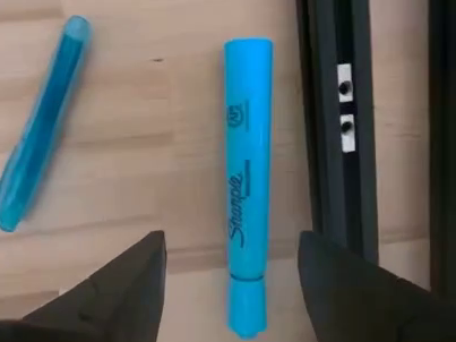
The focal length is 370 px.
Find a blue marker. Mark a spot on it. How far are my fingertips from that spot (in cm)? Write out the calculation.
Where the fingertips would meet: at (235, 247), depth ≈ 10.9 cm
Blue marker: at (247, 52), depth ≈ 13.5 cm
Ahead = object depth − fingertip depth = 13.5 − 10.9 = 2.6 cm
Right of the fingertips ≈ 0.7 cm
Down from the fingertips ≈ -6.7 cm
Total distance = √(ahead² + right² + down²) = √(2.6² + 0.7² + (-6.7)²) = 7.2 cm
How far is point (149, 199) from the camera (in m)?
0.160
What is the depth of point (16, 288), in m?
0.163
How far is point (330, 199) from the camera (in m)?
0.148
